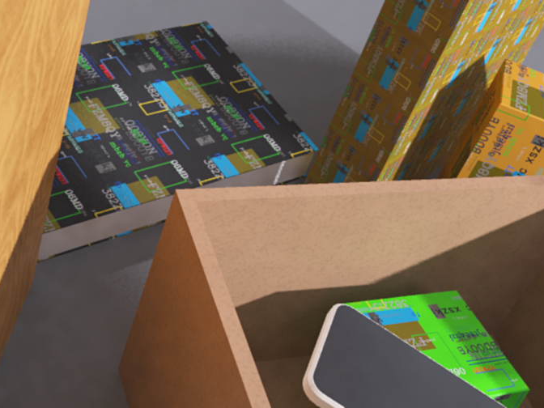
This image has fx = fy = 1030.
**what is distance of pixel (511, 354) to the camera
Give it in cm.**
76.6

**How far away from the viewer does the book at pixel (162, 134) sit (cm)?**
78.9

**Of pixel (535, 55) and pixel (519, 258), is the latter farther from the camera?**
no

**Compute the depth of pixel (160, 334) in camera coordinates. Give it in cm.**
58.9

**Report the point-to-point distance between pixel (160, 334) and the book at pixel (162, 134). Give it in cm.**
23.9

